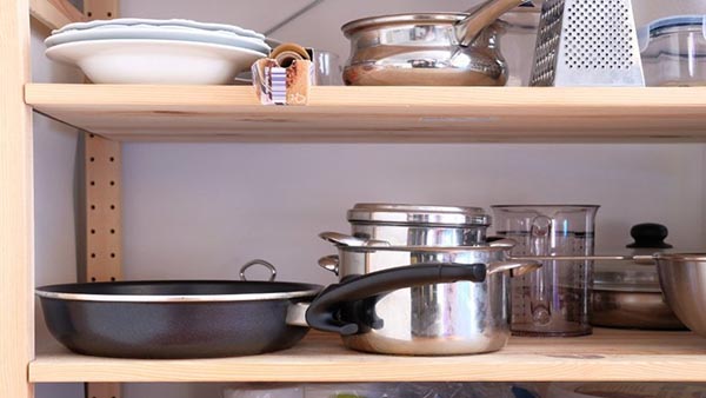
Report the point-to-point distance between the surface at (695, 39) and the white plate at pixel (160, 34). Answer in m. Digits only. 0.56
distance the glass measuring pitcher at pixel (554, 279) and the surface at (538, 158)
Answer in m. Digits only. 0.21
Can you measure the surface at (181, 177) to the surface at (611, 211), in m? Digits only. 0.55
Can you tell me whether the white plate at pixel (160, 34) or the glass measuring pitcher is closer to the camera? white plate
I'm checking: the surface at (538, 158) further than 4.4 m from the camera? No.
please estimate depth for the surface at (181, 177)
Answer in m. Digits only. 1.77
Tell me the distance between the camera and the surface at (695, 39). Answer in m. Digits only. 1.49
